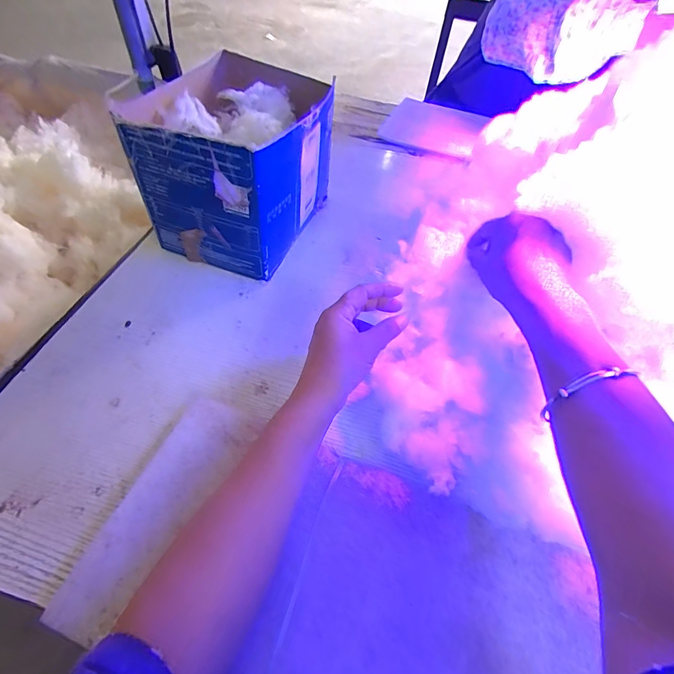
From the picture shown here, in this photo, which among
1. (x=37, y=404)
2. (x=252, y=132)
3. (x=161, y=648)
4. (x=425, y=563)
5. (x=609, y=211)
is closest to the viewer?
(x=161, y=648)

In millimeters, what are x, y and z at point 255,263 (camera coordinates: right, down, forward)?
(-106, -96, 482)

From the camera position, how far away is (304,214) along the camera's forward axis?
20.97 inches

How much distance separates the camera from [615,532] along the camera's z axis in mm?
204

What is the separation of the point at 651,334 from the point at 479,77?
2.934 feet

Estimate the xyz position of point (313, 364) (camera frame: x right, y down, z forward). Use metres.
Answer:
(-0.020, 0.023, 0.313)

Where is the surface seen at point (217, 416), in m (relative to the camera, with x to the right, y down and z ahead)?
(-0.121, 0.081, 0.374)

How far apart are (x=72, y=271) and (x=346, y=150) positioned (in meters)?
0.646

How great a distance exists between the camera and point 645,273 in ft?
1.118

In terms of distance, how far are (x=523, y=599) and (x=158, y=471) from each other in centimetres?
32.2

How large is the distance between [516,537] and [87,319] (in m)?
0.513

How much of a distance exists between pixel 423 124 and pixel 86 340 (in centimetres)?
74.5

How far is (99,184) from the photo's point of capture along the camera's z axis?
78.7 cm

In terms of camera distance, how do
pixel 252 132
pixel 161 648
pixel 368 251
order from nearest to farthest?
pixel 161 648 < pixel 252 132 < pixel 368 251

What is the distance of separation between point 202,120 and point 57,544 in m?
0.471

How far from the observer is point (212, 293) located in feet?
1.621

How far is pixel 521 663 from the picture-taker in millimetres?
269

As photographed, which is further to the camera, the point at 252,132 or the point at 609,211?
the point at 252,132

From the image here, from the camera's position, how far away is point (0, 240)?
0.689 metres

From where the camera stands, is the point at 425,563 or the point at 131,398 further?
the point at 131,398

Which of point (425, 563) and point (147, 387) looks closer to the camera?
point (425, 563)

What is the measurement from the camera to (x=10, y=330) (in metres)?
0.632

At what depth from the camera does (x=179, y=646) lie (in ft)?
0.730
